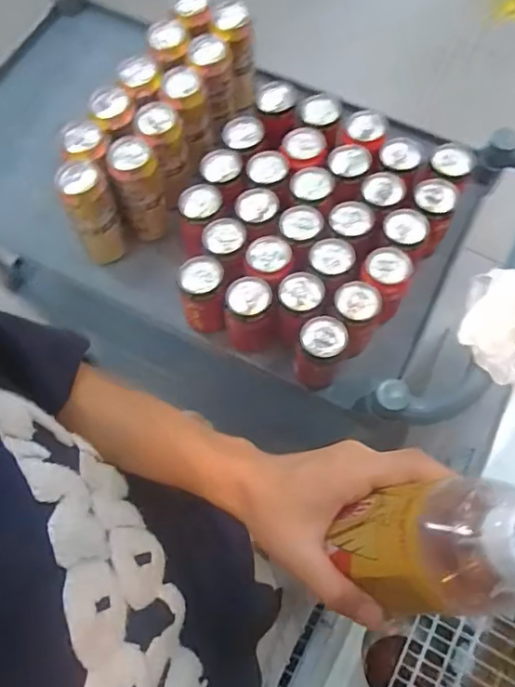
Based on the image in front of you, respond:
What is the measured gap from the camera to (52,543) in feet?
0.94

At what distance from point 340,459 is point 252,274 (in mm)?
396

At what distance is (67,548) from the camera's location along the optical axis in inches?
11.56

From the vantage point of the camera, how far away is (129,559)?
14.01 inches

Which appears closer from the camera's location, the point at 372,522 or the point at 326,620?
the point at 372,522

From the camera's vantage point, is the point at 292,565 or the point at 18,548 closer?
the point at 18,548

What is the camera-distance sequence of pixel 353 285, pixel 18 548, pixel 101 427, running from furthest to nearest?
pixel 353 285 > pixel 101 427 > pixel 18 548

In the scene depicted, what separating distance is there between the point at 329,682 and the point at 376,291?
84.3 centimetres

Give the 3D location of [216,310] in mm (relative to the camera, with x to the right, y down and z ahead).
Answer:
(-55, -43, 729)

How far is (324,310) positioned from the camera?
0.70 meters

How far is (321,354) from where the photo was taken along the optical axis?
68.7 cm

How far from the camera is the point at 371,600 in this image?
12.37 inches

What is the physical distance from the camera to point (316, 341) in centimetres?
69.0

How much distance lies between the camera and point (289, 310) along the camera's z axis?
0.70m

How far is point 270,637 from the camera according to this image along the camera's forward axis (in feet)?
4.67

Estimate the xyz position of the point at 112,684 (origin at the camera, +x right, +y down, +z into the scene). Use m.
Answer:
(-0.074, 0.174, 0.284)

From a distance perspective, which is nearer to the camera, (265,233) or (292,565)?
(292,565)

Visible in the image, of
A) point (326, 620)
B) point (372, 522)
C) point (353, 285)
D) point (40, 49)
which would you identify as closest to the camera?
point (372, 522)

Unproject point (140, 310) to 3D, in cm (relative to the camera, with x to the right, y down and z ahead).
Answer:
(-17.4, -5.0, 82.3)

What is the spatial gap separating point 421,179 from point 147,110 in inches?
15.40

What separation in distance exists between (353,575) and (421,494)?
6.9cm

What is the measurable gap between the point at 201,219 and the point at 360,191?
220 mm

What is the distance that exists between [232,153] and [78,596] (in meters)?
0.66
